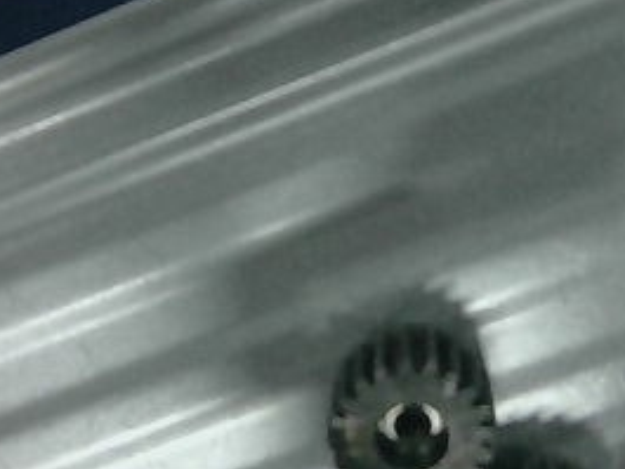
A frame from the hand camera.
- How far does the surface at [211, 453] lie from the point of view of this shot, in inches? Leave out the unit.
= 6.1
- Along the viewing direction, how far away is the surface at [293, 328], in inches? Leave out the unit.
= 5.9
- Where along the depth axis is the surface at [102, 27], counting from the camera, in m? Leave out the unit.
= 0.141
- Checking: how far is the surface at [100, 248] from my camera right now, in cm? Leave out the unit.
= 15.0
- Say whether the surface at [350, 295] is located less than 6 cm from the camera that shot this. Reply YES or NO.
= NO
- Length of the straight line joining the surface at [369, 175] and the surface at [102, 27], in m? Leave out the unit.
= 0.039
